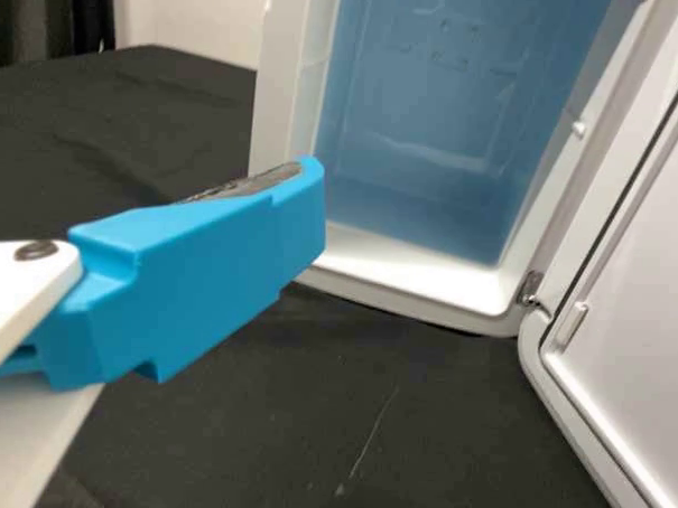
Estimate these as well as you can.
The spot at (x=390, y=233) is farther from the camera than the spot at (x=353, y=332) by 3.9 inches.
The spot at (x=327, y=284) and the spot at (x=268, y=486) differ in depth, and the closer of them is the spot at (x=268, y=486).
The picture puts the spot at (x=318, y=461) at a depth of 12.0 inches.
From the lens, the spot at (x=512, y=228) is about 18.4 inches away.
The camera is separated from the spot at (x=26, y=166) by 21.8 inches.
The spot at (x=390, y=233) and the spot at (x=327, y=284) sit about 4.1 inches from each other.
